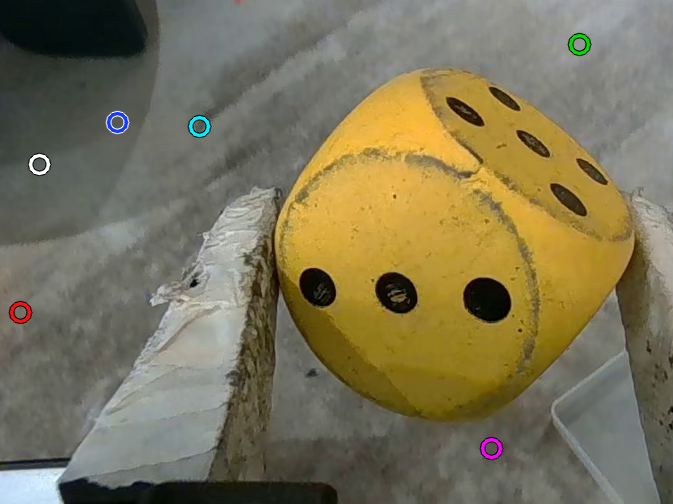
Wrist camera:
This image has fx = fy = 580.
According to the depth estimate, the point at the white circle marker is 89.6cm from the camera.
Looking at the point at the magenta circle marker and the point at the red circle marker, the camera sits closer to the point at the magenta circle marker.
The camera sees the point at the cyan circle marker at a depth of 86.5cm.
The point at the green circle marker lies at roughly 79.1cm from the camera.
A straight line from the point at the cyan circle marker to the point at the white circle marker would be 24.6cm long.
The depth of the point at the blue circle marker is 89.8cm.
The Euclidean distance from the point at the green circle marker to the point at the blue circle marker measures 69.6cm.
